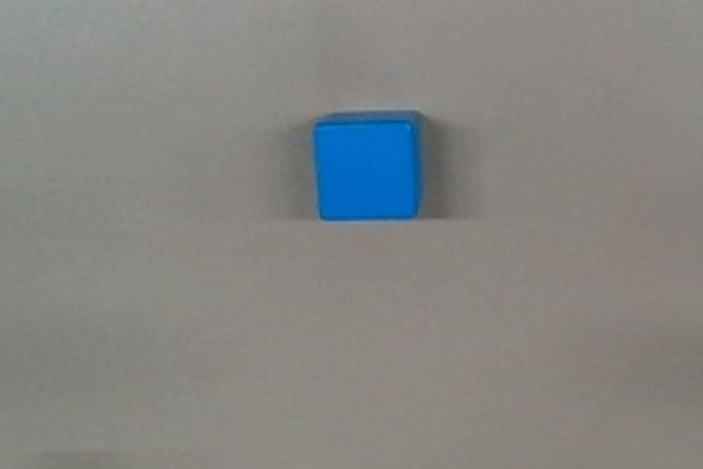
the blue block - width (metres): 0.053
